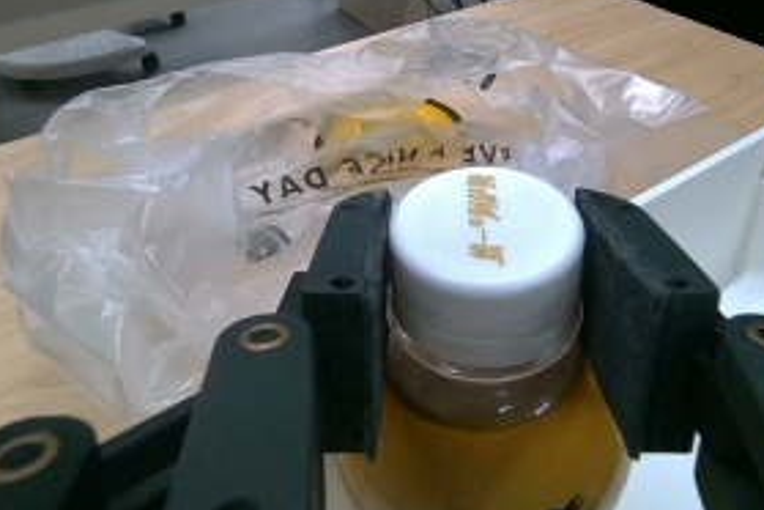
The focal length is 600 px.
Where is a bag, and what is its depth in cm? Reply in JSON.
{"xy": [179, 190], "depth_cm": 24.5}
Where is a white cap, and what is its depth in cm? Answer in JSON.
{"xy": [469, 327], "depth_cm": 7.6}
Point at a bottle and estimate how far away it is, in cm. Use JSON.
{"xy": [502, 459], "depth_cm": 8.0}
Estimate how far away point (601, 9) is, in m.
0.582
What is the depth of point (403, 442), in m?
0.083
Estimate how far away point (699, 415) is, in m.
0.071
